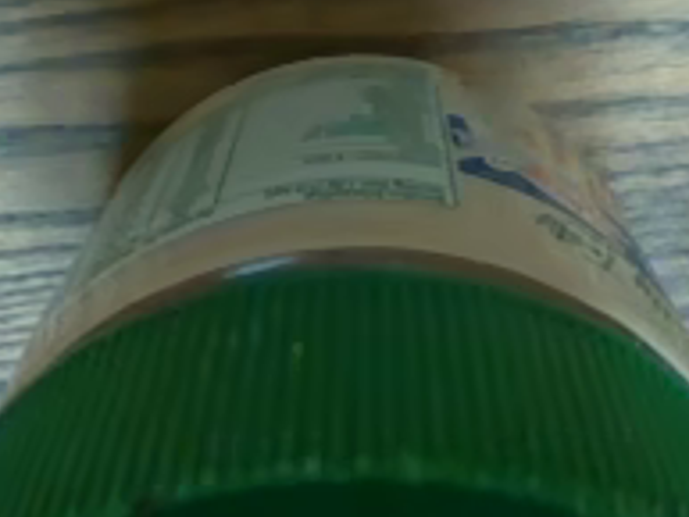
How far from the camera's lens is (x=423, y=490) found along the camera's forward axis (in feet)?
0.208

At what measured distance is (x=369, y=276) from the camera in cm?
7.9

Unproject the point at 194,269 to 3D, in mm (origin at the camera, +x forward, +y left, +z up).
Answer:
(84, 11, -1)

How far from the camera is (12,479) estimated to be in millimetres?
73

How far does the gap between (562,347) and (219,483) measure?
1.01 inches

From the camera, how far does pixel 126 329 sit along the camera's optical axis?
0.080 metres

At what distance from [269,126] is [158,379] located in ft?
0.135

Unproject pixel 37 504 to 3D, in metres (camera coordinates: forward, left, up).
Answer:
(0.068, 0.017, -0.014)

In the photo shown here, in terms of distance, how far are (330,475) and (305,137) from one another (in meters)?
0.046

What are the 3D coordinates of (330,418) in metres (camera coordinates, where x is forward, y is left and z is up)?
(0.067, 0.001, -0.009)

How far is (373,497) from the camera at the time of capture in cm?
6.4

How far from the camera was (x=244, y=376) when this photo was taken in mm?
71

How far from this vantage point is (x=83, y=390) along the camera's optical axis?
76 mm

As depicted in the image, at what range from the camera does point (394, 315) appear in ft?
0.250

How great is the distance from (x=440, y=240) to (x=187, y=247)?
19 mm

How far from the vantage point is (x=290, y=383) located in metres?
0.070

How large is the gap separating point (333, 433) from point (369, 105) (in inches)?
2.02
